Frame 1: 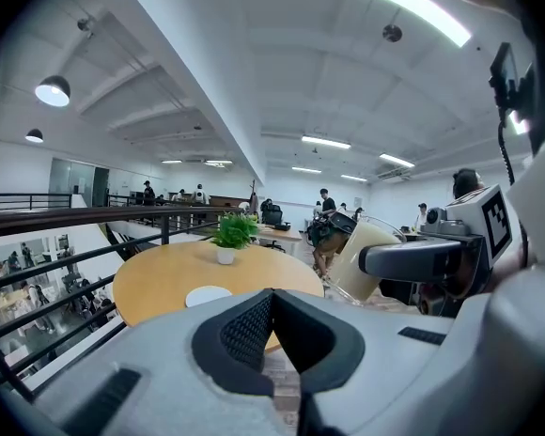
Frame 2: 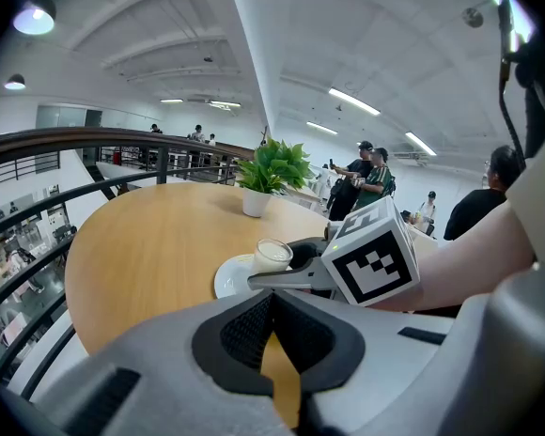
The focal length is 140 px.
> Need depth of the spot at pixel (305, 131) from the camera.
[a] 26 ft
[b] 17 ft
b
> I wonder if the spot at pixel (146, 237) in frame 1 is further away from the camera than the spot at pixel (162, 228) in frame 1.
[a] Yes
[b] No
b
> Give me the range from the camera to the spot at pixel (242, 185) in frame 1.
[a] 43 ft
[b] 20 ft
b
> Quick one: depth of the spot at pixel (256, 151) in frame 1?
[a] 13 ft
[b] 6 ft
a
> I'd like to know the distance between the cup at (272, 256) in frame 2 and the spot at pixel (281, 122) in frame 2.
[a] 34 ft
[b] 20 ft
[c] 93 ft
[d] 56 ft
b
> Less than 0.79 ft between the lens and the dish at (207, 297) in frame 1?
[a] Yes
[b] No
b
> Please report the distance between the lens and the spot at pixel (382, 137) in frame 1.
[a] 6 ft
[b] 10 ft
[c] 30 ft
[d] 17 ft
b
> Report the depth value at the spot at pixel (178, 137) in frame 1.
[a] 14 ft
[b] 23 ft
a
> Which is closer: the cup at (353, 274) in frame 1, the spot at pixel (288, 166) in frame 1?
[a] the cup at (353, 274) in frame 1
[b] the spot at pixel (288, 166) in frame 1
a
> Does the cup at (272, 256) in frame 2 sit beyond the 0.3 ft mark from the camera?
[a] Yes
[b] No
a
